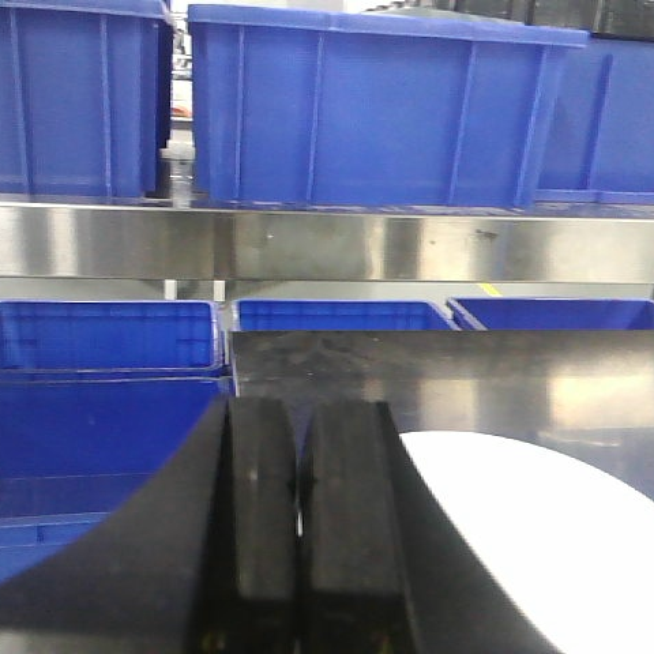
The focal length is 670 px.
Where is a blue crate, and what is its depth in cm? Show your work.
Position in the image: (324, 108)
Opposite edges: (194, 101), (549, 117)
Size in the image = √((549 - 194)² + (117 - 101)²) = 355 px
Real size ≈ 32.7 cm
Distance from the camera = focal length · real size / size in the image = 670 · 32.7 / 355 = 61.7 cm
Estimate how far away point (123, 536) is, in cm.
7.5
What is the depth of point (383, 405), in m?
0.113
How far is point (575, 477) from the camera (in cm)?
35.8
